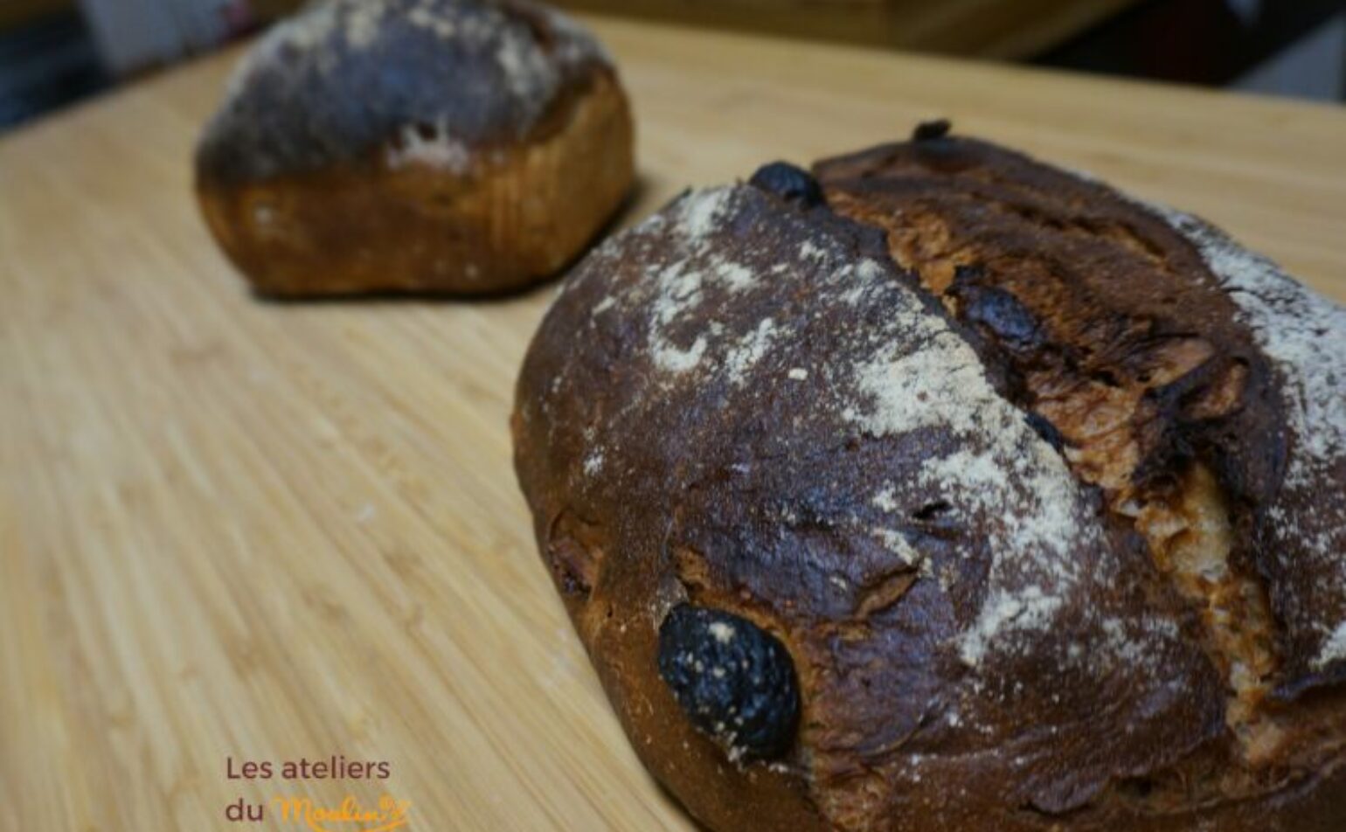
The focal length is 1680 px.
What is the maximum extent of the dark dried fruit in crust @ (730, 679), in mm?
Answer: 21 millimetres end to end.
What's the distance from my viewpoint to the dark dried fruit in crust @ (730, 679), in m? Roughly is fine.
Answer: The depth is 0.19 metres.
